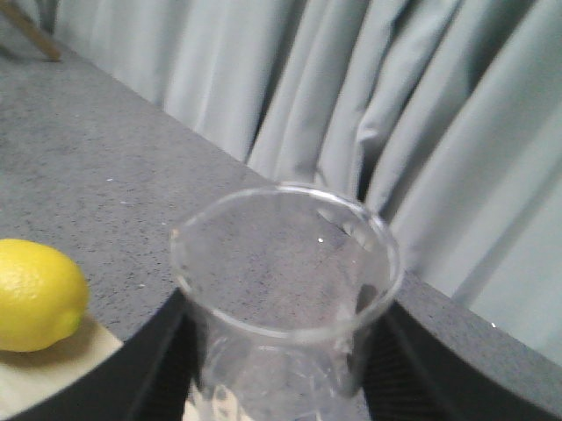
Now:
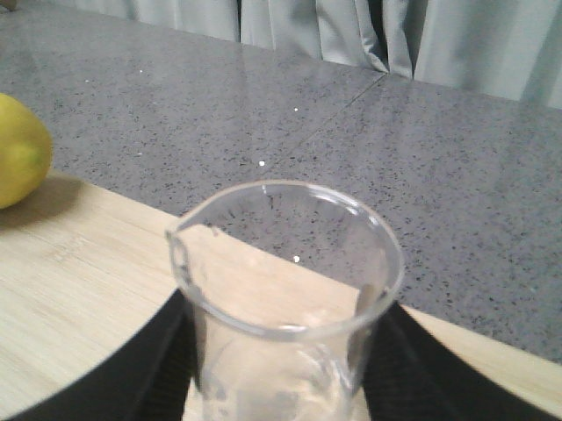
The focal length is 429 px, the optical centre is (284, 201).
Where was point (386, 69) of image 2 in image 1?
hidden
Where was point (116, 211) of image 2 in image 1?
hidden
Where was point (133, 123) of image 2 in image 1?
[142, 245]
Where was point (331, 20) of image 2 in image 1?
[325, 180]
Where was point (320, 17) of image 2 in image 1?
[317, 175]
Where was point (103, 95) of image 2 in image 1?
[121, 202]
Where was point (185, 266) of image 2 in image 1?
moved
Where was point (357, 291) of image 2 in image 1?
moved
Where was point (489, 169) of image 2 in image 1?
hidden
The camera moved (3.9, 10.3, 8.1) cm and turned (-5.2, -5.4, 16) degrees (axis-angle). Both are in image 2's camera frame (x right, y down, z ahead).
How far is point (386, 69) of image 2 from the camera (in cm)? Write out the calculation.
Same point in image 1: hidden, so can't triangulate
Estimated depth ≈ 47.4 cm
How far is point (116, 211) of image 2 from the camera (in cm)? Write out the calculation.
Same point in image 1: hidden, so can't triangulate
Estimated depth ≈ 23.7 cm
